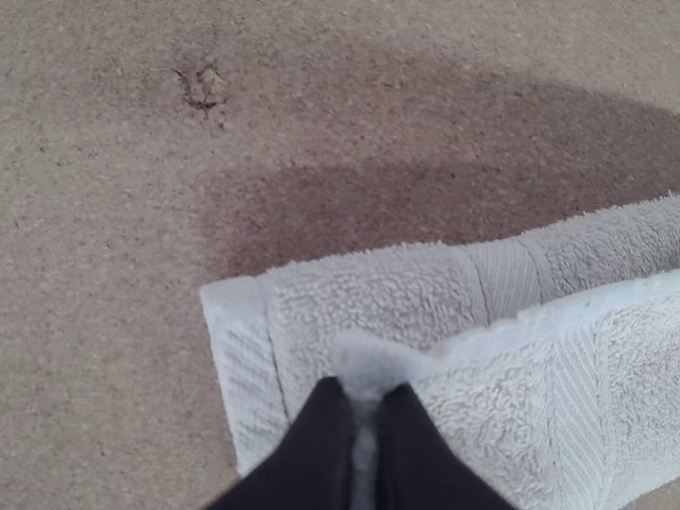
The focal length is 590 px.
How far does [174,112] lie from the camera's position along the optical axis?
0.143 m

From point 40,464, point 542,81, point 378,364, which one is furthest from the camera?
point 542,81

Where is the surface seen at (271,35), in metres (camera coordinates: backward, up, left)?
(-0.148, 0.063, 0.026)

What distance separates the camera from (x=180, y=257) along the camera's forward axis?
0.479ft

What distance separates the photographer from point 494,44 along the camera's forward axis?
16.4 cm

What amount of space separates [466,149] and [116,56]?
10.4 cm

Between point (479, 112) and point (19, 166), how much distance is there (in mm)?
134

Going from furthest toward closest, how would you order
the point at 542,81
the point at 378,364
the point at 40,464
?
the point at 542,81 > the point at 40,464 > the point at 378,364

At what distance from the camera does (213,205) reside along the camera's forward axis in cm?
14.7

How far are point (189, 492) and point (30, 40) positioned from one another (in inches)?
5.49

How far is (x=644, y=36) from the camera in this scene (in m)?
0.179

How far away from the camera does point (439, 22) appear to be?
0.159m

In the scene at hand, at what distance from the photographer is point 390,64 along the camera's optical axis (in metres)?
0.157

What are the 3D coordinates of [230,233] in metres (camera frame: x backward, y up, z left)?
(-0.149, 0.008, 0.035)

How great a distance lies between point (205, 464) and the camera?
5.91 inches

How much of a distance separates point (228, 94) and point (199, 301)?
55 millimetres

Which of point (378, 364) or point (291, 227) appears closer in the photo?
point (378, 364)

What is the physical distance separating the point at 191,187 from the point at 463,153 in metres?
0.076

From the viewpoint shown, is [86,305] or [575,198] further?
[575,198]

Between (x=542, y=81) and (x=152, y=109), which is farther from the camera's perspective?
(x=542, y=81)

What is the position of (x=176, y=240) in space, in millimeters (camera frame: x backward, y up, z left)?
(-145, 6, 49)

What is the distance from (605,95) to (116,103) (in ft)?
0.501

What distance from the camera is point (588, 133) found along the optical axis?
0.174m
